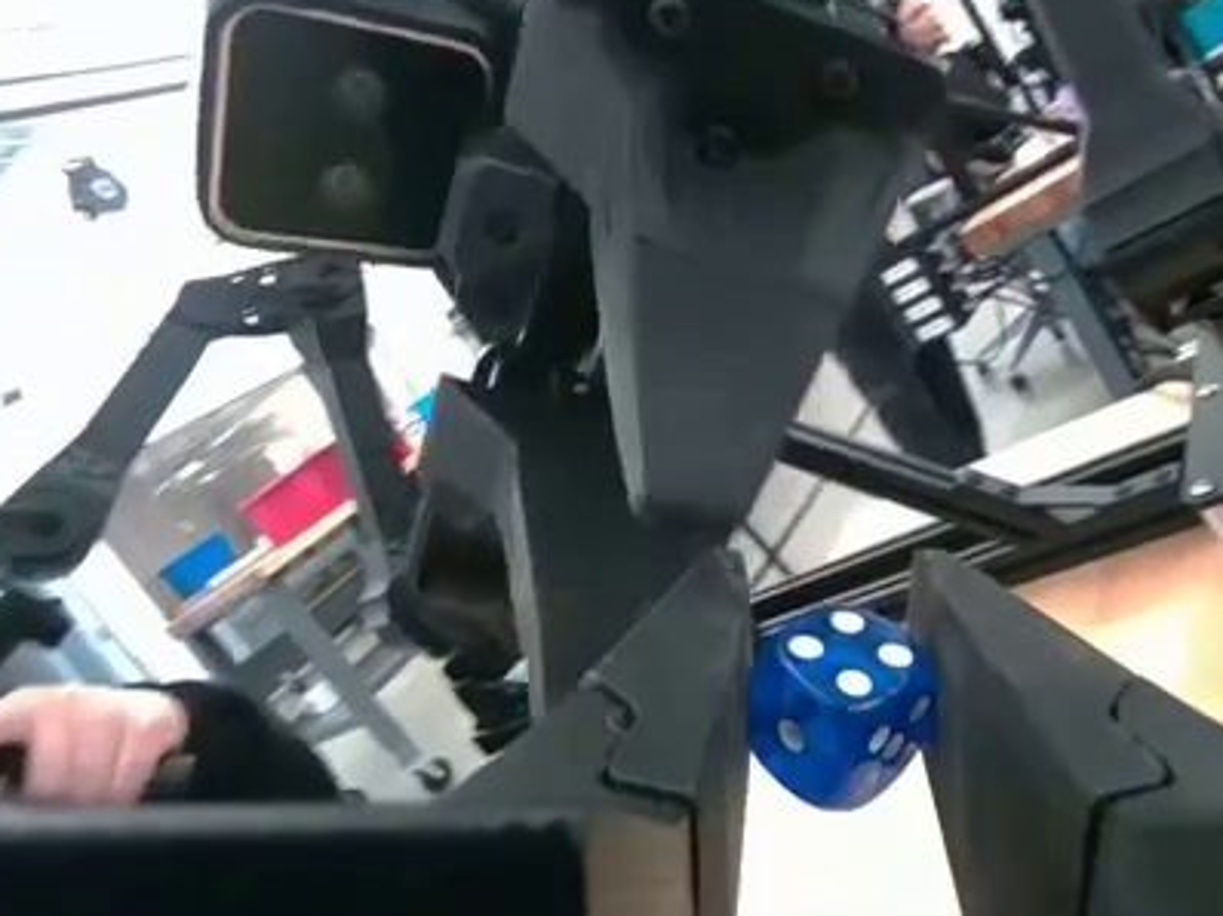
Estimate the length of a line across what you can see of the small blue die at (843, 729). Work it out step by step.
Actual size: about 1.9 cm
Edges: (843, 604), (843, 809)
Size in pixels = 809 - 604 = 205 px
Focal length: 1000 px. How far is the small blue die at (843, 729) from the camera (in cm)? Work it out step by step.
Depth = focal length * actual size / size in pixels = 1000 * 1.9 / 205 = 9.3 cm
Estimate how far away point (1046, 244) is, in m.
1.767
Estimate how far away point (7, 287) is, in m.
3.313
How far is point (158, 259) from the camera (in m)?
3.552
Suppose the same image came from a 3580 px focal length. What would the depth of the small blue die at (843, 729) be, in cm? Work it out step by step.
Depth = focal length * actual size / size in pixels = 3580 * 1.9 / 205 = 33.2 cm
